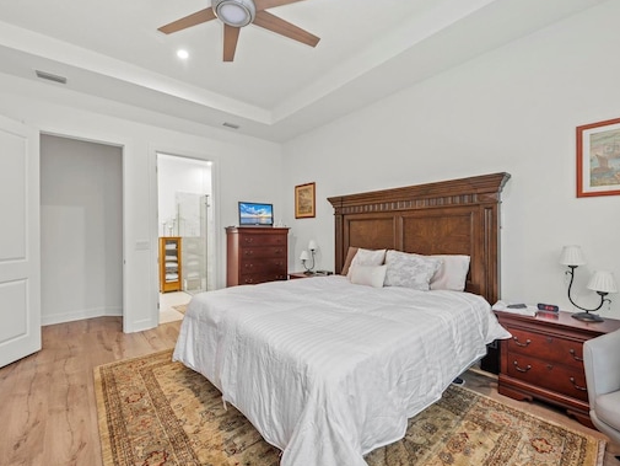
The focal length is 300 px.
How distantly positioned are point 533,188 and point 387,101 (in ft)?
6.33

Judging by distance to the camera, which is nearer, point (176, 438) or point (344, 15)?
point (176, 438)

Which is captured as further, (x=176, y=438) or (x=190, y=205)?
(x=190, y=205)

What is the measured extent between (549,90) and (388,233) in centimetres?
191

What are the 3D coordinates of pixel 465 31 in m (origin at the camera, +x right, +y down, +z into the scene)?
(1.30, -1.67, 2.48)

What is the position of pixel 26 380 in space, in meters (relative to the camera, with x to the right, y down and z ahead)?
(-2.42, 1.26, 2.62)

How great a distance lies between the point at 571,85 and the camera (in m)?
2.34

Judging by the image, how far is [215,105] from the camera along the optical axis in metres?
3.99

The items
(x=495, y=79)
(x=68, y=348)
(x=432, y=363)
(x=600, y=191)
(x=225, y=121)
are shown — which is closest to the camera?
(x=432, y=363)

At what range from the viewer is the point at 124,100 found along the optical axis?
3.72 m

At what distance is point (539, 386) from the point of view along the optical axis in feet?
6.96

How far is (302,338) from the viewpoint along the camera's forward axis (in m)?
1.57

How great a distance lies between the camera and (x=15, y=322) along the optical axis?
2.98 meters

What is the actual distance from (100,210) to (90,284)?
112 cm

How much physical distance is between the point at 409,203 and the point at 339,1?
1986mm

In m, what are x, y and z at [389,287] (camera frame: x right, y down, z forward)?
(0.78, 0.53, 2.94)

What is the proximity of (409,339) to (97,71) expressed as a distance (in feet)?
12.5

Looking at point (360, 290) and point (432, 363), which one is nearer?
point (432, 363)

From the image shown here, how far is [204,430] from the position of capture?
6.29ft

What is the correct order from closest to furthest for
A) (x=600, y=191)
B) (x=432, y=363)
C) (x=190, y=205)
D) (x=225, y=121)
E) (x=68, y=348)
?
(x=432, y=363) < (x=600, y=191) < (x=68, y=348) < (x=225, y=121) < (x=190, y=205)

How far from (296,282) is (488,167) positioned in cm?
218

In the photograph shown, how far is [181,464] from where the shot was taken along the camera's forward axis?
165 cm

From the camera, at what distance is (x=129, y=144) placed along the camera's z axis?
13.0 ft
